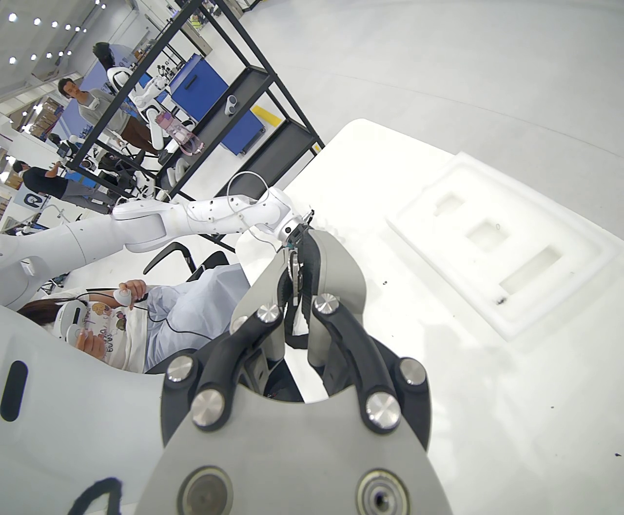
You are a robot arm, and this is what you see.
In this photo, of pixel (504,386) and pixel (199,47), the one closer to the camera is pixel (504,386).
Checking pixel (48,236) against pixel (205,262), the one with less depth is pixel (48,236).
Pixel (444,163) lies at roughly 51.0 centimeters from the camera.
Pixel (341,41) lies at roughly 231.9 centimeters from the camera.
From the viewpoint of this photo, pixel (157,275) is 243.9 centimeters away.
